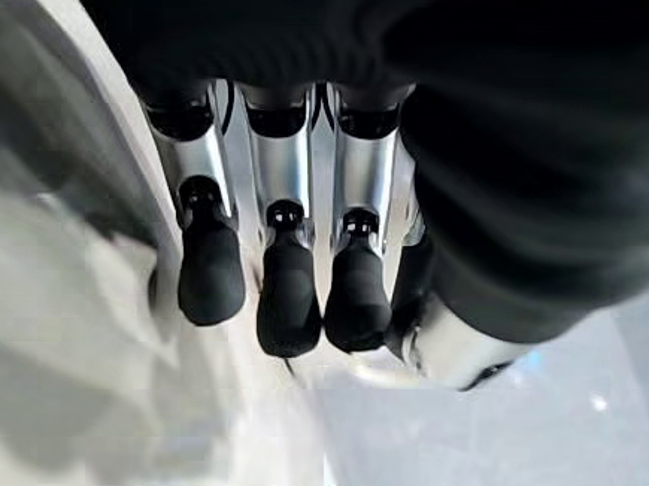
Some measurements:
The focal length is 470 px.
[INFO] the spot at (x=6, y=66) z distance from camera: 9.9 centimetres
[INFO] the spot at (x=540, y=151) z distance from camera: 5.6 centimetres
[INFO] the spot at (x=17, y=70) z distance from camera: 10.3 centimetres
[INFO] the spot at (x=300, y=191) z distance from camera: 14.9 centimetres
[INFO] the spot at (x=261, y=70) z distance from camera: 7.6 centimetres
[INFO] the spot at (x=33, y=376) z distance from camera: 7.2 centimetres
